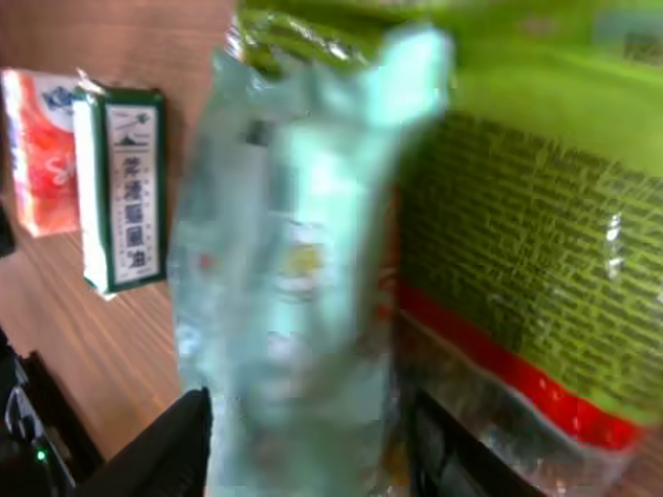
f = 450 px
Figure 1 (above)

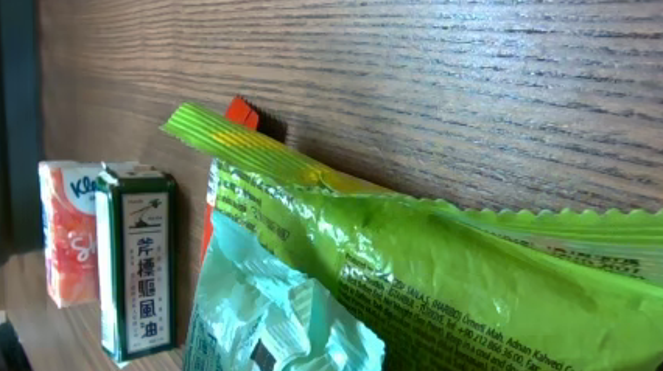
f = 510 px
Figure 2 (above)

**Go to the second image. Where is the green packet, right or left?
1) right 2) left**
1)

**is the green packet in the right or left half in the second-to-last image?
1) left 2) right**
1)

